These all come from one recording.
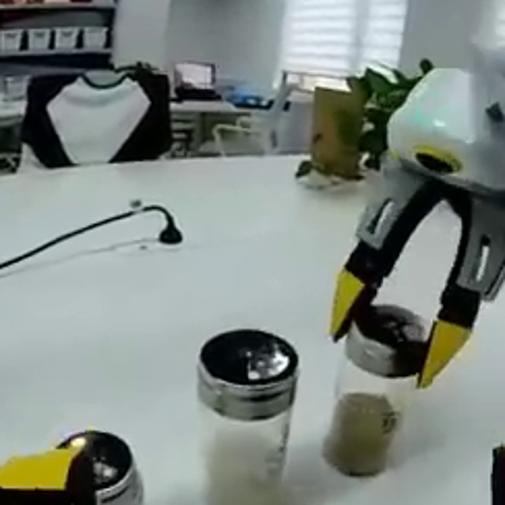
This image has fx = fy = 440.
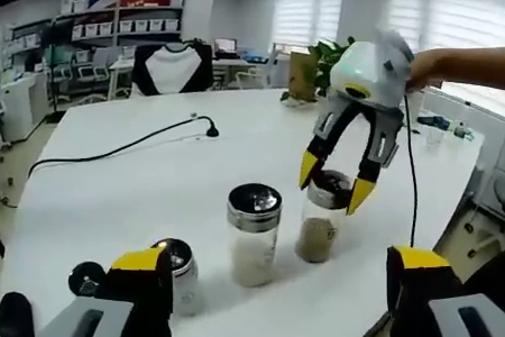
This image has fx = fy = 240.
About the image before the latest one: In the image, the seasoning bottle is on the right.
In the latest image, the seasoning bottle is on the right.
